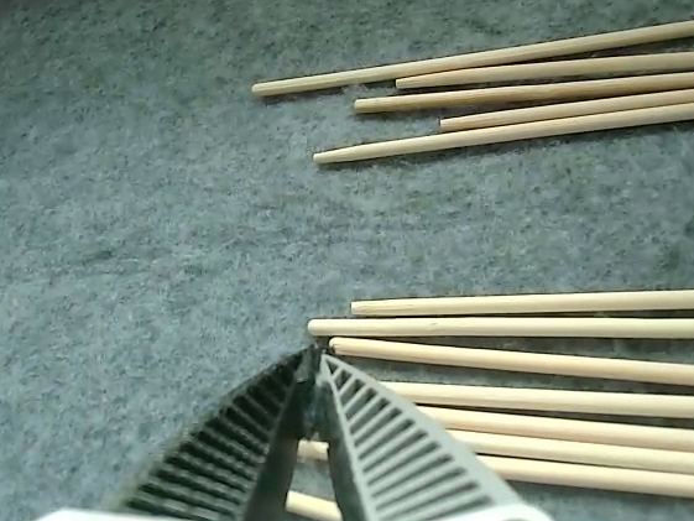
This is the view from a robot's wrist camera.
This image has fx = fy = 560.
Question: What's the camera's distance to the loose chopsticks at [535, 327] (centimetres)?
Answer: 16.9

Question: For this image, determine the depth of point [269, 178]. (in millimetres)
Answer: 226

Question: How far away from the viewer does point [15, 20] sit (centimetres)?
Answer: 33.2

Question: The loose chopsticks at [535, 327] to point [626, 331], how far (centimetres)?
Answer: 2.5

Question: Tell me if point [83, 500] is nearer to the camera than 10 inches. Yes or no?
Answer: yes

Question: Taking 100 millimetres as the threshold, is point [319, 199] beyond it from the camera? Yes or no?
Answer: yes

